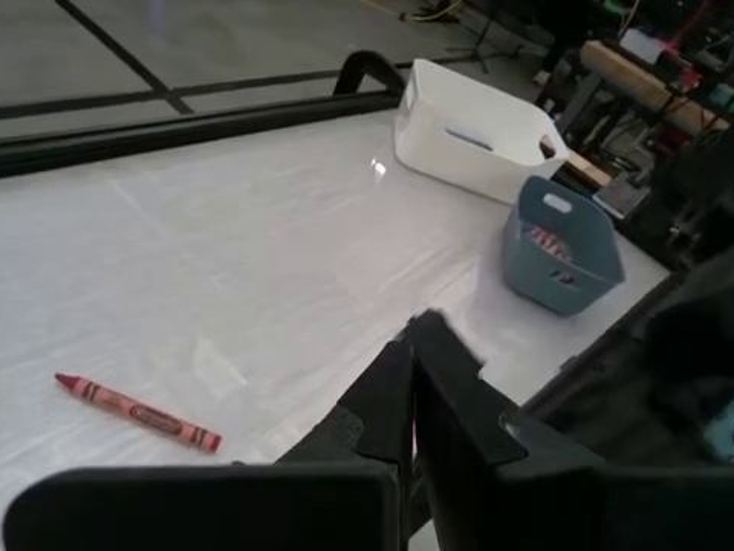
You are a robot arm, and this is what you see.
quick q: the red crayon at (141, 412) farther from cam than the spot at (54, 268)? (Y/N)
N
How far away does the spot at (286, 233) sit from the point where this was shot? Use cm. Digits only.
42.8
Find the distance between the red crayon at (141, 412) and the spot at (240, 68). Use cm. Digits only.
231.1
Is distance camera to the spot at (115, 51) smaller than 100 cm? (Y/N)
N
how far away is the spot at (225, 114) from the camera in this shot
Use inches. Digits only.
20.2
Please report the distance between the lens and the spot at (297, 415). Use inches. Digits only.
12.1
